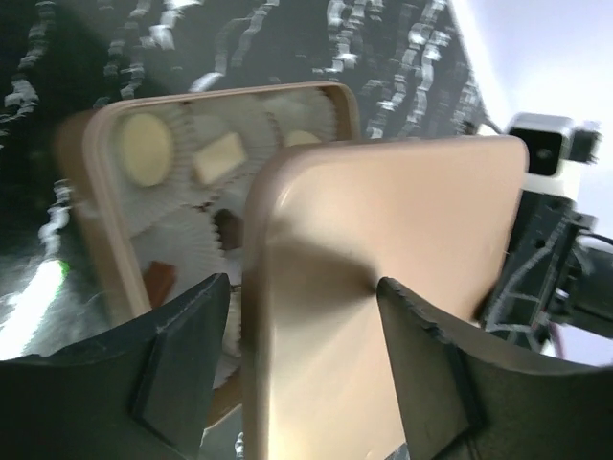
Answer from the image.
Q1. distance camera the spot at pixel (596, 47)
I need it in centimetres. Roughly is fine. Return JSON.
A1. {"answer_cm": 50}

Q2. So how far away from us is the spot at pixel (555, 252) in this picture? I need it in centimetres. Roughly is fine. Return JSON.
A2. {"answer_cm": 26}

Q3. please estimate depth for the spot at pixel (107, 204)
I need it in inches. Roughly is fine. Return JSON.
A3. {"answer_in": 6}

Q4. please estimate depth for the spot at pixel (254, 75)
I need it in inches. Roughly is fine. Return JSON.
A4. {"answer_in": 11}

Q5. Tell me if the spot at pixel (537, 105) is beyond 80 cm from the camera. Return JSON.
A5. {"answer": false}

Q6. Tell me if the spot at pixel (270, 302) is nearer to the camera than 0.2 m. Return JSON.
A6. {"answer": true}

